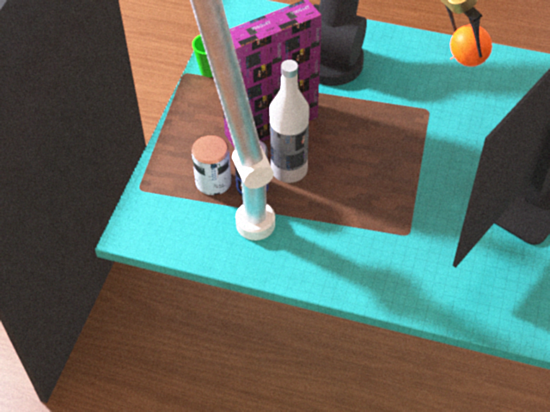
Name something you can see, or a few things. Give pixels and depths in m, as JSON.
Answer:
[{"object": "can", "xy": [211, 165], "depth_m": 1.838}]

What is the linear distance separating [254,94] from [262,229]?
27.6 cm

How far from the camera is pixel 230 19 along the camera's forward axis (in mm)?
2240

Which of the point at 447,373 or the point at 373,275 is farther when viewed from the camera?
the point at 447,373

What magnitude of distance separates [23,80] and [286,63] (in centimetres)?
64.8

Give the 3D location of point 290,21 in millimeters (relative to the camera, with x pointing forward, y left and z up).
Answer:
(1798, -29, 355)

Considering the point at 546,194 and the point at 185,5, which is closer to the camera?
the point at 546,194

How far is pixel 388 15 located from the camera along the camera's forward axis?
11.558 ft

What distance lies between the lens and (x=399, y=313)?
5.738 ft

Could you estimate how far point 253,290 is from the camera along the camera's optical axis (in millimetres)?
1792

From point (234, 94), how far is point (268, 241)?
0.417m

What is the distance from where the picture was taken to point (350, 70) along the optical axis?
2.083 meters

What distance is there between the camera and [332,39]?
2.019 meters

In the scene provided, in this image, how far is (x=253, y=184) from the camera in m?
1.711

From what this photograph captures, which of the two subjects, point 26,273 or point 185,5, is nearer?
point 26,273

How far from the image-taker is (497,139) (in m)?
1.467

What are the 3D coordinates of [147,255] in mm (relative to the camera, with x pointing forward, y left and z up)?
(1834, 251, -97)

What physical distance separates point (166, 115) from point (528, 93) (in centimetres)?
85.9
